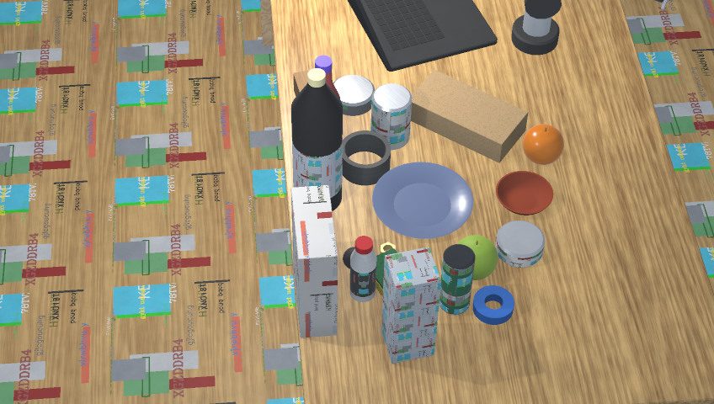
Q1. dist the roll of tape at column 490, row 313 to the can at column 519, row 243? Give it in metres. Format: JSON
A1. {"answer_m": 0.15}

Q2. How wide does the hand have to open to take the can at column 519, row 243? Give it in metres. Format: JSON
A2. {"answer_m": 0.09}

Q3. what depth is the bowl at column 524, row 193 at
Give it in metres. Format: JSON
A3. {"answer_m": 2.66}

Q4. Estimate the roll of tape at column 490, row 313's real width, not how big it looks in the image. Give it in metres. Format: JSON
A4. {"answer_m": 0.07}

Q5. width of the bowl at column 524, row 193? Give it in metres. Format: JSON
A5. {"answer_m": 0.10}

